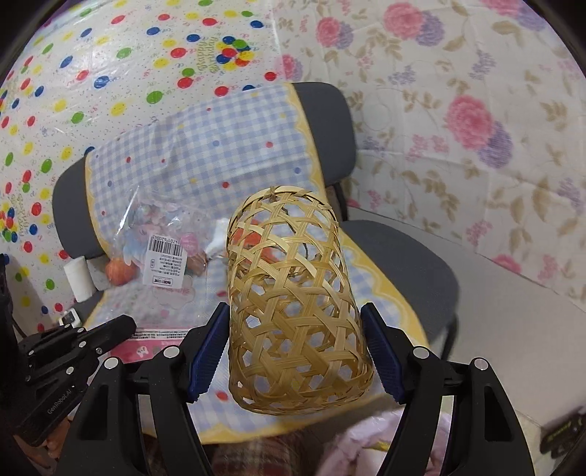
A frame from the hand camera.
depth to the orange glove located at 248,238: 133 mm.
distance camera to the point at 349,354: 87 mm.
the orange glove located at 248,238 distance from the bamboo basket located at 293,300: 54 mm.
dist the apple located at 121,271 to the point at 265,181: 408 mm.
